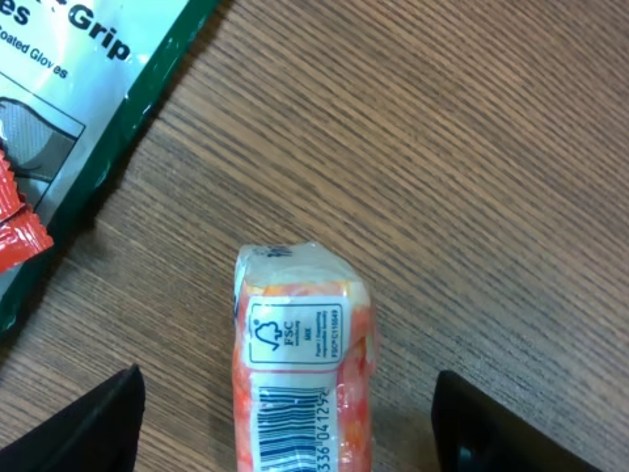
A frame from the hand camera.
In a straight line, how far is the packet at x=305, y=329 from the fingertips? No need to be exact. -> around 3 cm
